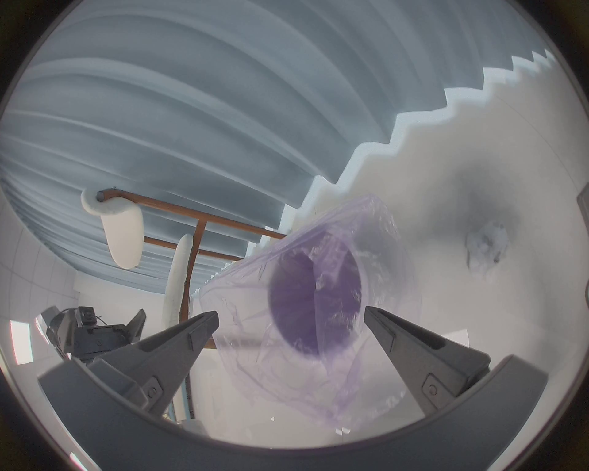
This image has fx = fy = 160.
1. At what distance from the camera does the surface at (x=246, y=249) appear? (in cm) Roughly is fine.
95 cm
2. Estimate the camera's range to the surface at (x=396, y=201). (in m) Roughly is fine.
0.39 m
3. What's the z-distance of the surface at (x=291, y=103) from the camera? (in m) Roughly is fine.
0.35 m
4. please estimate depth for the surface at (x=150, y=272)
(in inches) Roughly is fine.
44 in
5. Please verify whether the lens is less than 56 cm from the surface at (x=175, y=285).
Yep
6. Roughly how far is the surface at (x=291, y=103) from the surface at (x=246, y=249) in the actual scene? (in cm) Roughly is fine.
79 cm
